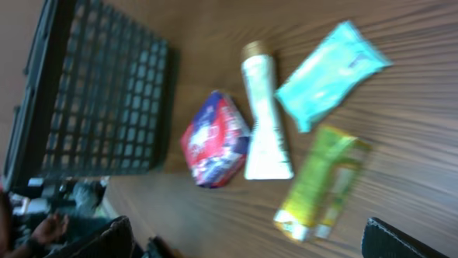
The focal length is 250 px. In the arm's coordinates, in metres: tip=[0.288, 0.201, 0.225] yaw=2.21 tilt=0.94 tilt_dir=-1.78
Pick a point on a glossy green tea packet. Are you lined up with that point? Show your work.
Glossy green tea packet: pixel (345, 59)
Spot straight below the gripper: (397, 209)
Error right in the image ≈ -0.032 m
Error up in the image ≈ 0.180 m
Image right, in the arm's axes = (cos(yaw), sin(yaw)) = (cos(2.21), sin(2.21)) = (-0.597, 0.803)
Image up, in the arm's axes = (-sin(yaw), cos(yaw)) = (-0.803, -0.597)
Move = error right · image right + error up · image up = -0.032 · (-0.597, 0.803) + 0.180 · (-0.803, -0.597) = (-0.125, -0.133) m
Target = tip + move = (0.288, 0.201) + (-0.125, -0.133) = (0.163, 0.068) m
Length of the move = √((-0.125)² + (-0.133)²) = 0.183 m
Lined up (within 0.02 m)? 0.183 ≥ 0.02, so no
